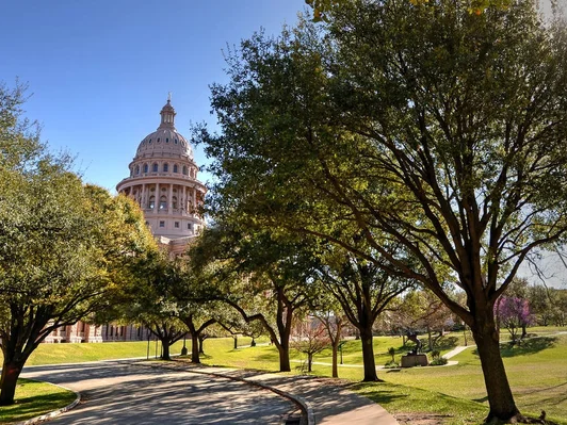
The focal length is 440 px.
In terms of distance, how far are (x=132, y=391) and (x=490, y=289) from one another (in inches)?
690

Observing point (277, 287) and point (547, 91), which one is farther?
point (277, 287)

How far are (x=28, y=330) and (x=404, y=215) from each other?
1693cm

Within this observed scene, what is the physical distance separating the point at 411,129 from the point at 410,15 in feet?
9.83

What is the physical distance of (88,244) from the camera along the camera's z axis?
17519 millimetres

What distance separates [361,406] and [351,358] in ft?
140

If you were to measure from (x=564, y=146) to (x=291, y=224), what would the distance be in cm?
794

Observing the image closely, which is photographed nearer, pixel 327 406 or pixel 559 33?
pixel 559 33

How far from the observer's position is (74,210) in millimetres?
17910

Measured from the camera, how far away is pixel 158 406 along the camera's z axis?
55.6 ft

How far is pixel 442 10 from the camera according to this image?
11602 millimetres

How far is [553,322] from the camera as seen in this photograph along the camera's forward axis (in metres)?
78.7

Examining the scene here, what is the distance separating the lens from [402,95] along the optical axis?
35.5 ft

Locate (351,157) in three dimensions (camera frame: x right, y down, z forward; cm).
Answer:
(185, -151, 1196)

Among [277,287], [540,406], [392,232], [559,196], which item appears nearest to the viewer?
[559,196]

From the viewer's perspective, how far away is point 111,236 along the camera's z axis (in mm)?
21507

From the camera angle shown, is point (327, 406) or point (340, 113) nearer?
point (340, 113)

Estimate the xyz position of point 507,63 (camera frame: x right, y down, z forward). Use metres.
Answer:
(5.64, -3.75, 11.08)

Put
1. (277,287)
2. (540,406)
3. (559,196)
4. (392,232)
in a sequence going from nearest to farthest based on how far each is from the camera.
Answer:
(559,196) → (392,232) → (540,406) → (277,287)

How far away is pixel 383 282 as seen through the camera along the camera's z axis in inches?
879

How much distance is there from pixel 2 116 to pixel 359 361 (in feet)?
150

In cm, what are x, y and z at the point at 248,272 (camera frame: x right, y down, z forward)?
(-202, 347, 2529)

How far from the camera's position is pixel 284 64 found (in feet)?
41.4
